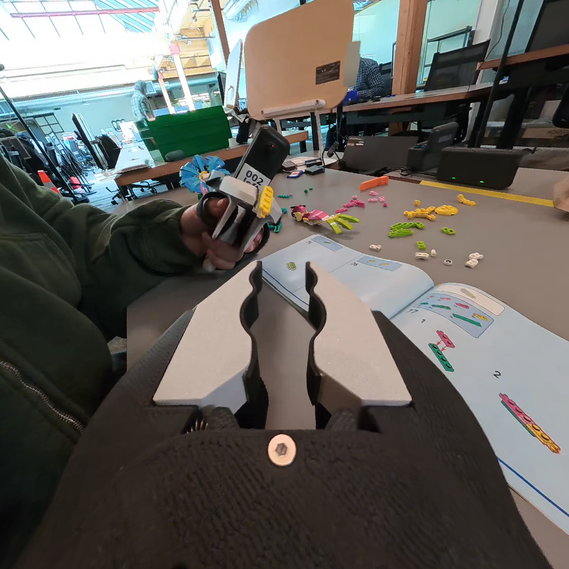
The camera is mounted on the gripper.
Question: How far is the spot at (482,77) from me, looking through this camera?
A) 10 ft
B) 18 ft
C) 6 ft
Answer: C

Question: Along the viewing direction, how far away is the spot at (100,81)?
A) 7 ft
B) 3 ft
C) 15 ft
D) 2 ft
Answer: C

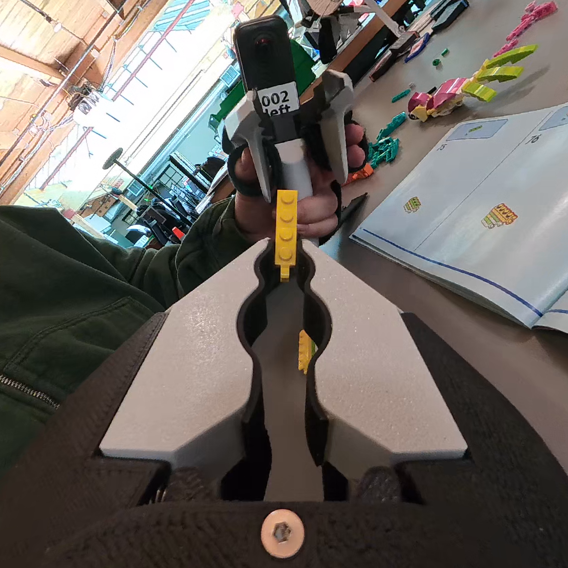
Question: How far is the spot at (399,9) from me, looking through this camera?
A) 2 ft
B) 3 ft
C) 5 ft
Answer: B

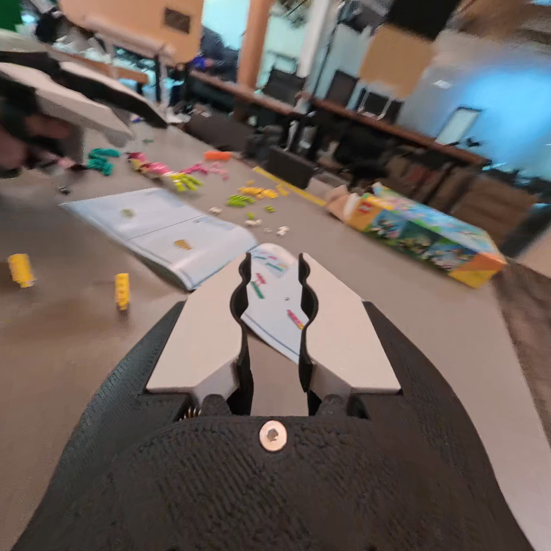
Question: How far is the spot at (124,52) from me, looking through this camera?
A) 2 ft
B) 3 ft
C) 8 ft
D) 5 ft
Answer: C

